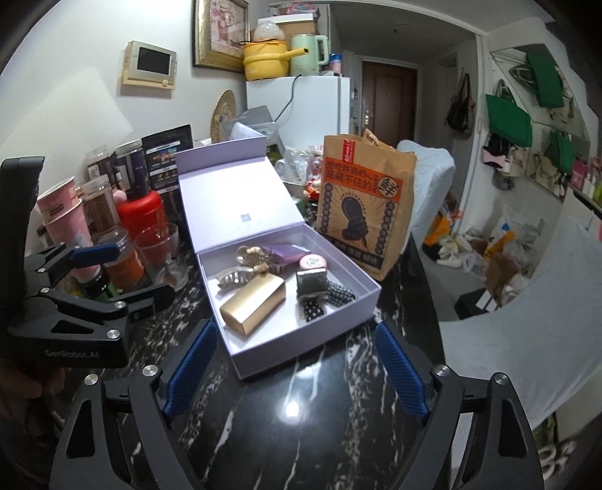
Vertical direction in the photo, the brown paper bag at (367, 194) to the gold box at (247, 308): down.
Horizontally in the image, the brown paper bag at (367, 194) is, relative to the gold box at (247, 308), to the right.
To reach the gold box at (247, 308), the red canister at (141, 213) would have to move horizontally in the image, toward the right.
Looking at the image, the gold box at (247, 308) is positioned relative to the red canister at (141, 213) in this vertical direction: down.
